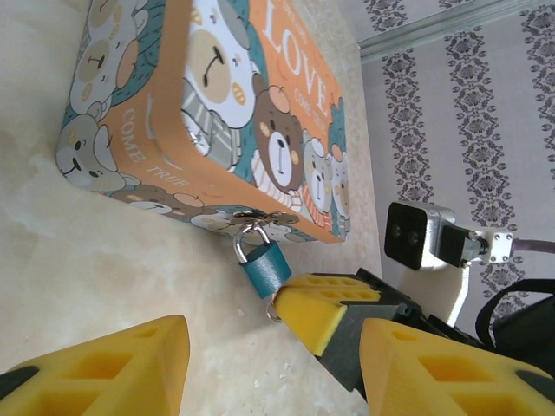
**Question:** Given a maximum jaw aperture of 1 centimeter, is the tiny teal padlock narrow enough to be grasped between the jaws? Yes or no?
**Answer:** No.

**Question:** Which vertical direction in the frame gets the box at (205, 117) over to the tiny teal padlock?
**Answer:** Down.

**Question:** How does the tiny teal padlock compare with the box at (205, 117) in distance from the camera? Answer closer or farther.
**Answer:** Farther.

